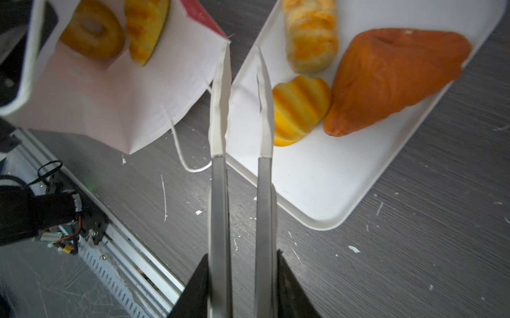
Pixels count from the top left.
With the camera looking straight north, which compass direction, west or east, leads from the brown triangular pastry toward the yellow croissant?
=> west
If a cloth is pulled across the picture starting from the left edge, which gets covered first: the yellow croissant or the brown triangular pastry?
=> the yellow croissant
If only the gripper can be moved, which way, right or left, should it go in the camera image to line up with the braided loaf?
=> right
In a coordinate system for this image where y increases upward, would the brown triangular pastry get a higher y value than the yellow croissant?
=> no
